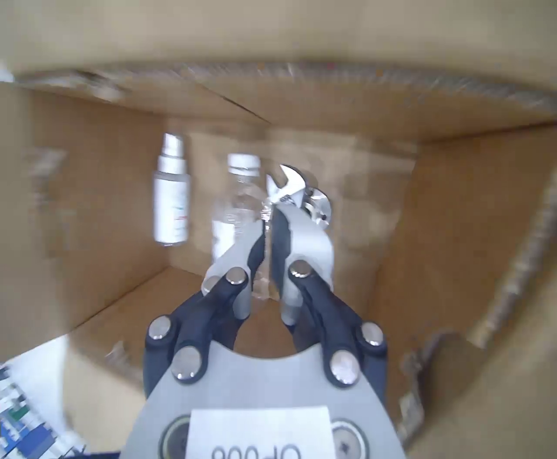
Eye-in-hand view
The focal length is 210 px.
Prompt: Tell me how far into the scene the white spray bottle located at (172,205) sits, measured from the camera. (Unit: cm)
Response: 25.5

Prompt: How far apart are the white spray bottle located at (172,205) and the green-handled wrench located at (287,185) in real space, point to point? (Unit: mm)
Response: 144

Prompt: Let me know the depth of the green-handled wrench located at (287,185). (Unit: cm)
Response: 21.6

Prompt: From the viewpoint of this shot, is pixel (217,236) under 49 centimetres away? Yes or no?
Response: Yes

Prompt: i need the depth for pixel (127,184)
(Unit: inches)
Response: 8.9

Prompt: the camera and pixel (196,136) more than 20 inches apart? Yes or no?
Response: No

